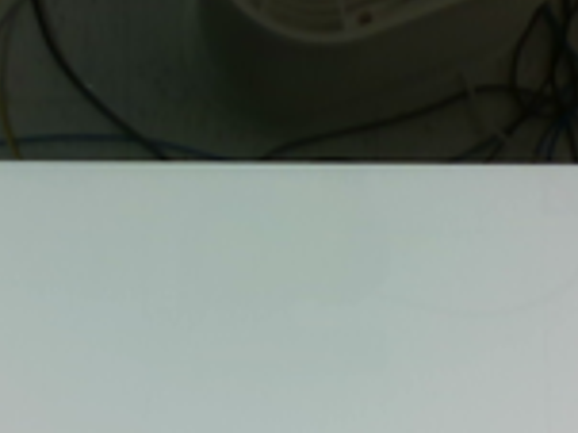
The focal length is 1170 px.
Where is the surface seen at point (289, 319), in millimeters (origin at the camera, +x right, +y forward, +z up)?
(0, 446, -39)

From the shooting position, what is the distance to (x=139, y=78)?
1396mm

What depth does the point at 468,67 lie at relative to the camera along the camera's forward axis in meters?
1.416

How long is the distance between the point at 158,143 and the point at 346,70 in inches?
14.00

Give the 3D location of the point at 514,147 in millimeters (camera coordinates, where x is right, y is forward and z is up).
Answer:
(265, 1414, 81)

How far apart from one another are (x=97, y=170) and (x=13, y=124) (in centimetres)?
98.1

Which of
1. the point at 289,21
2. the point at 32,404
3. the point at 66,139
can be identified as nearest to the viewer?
the point at 32,404

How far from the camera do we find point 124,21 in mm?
1401

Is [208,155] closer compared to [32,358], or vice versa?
[32,358]

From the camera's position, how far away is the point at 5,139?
1386 millimetres

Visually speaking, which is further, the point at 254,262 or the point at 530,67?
the point at 530,67

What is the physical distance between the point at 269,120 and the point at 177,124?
0.110 meters

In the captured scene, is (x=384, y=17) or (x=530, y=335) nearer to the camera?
(x=530, y=335)

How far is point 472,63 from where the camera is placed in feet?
4.608

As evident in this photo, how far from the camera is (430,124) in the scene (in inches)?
55.34

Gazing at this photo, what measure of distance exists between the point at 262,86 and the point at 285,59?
15.5 centimetres

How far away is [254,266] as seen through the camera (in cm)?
44.7

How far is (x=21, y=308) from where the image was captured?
0.440 m

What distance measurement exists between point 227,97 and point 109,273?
38.27 inches

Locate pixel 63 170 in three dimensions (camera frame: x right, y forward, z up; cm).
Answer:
(-8.7, 44.6, 1.8)

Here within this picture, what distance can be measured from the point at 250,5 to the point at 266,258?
0.575 metres

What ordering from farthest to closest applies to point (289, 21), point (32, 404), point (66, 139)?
point (66, 139) > point (289, 21) > point (32, 404)

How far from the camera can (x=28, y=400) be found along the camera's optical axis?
1.436 ft
